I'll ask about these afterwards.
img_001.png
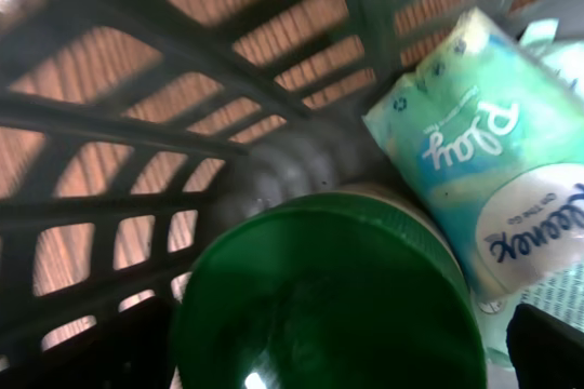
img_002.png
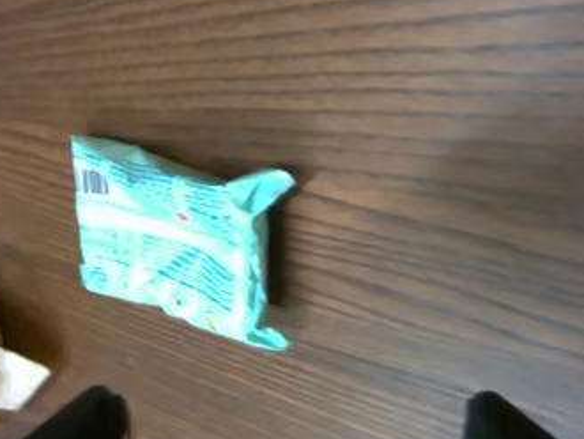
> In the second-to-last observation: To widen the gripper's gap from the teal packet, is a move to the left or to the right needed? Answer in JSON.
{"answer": "left"}
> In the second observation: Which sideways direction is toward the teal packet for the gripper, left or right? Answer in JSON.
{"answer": "left"}
